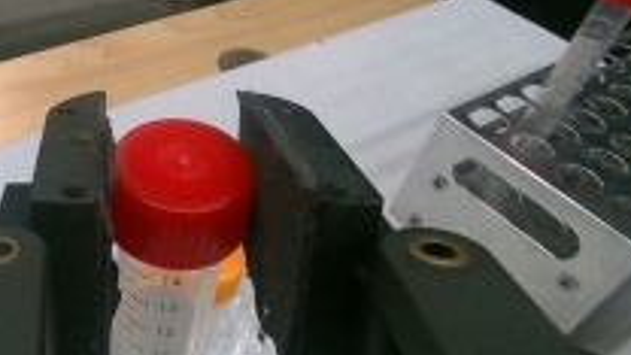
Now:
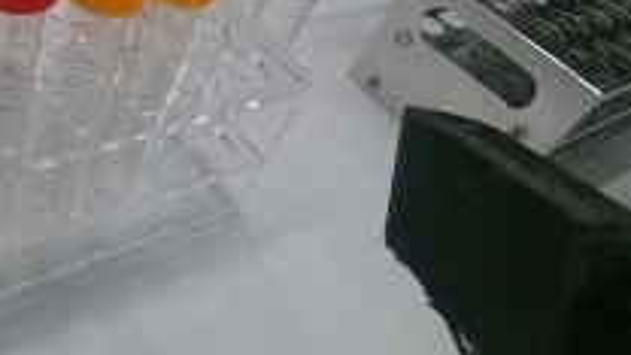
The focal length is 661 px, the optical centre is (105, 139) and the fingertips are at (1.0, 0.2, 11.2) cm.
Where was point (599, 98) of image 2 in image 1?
out of view
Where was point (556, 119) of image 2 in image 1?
[604, 273]
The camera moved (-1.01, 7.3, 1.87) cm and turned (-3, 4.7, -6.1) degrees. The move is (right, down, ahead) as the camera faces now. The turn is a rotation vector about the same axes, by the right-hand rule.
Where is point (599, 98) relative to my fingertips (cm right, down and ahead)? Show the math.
Match in image 1: out of view, so can't triangulate
Depth ≈ 27.1 cm
Right of the camera ≈ 20.5 cm
Down from the camera ≈ -1.7 cm
Offset = (right, down, depth) - fingertips = (20.5, -1.7, 27.1) - (1.0, 0.2, 11.2) = (19.5, -1.9, 15.9) cm
Between the fingers? no
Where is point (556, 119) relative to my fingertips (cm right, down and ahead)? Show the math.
Match in image 1: (604, 273)
Lens distortion: small
Corrected for the turn = (604, 273) rotated by (3, -4.7, 6.1) degrees = (505, 277)
Parallax in y = 277 - 119 = 158 px
Pixels from centre = 277 - 139 = 138 px
Depth = (focal length · move down - pixels from centre · move ahead) / parallax = (661 · 7.3 - 138 · 1.87) / 158 = (4825.3 - 258.06) / 158 = 4567.24 / 158 = 28.9 cm
Right of the camera ≈ 19.9 cm
Down from the camera ≈ -0.9 cm
Offset = (right, down, depth) - fingertips = (19.9, -0.9, 28.9) - (1.0, 0.2, 11.2) = (18.9, -1.1, 17.7) cm
Between the fingers? no
